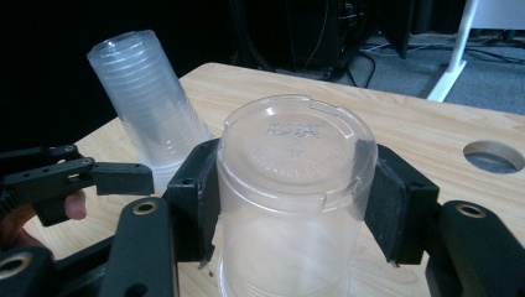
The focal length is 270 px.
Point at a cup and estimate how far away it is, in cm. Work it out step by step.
Pixel: (297, 149)
Edges: (221, 196), (368, 196)
Span in the image = 368 - 221 = 147 px
Physical span: about 4.5 cm
Distance from the camera = focal length * physical span / span in the image = 270 * 4.5 / 147 = 8.3 cm
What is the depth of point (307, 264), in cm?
8.4
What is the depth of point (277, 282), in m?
0.088
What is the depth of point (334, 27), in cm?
144.7
